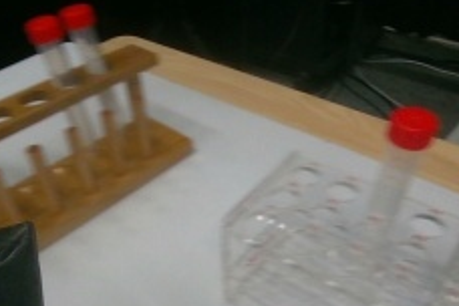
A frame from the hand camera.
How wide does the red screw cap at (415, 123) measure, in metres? 0.021 m
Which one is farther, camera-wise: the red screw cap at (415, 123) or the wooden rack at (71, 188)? The wooden rack
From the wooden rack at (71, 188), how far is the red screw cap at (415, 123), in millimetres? 255 mm
